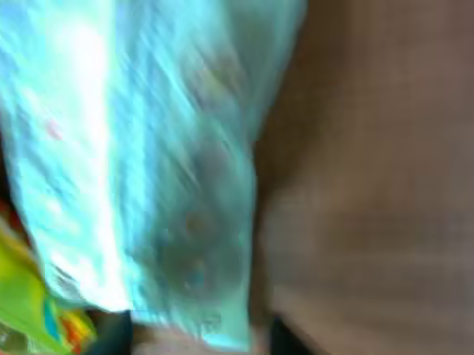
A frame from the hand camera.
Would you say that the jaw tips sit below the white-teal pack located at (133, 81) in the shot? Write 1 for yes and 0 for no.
1
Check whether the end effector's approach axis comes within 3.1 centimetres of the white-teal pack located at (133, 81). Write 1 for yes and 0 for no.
0
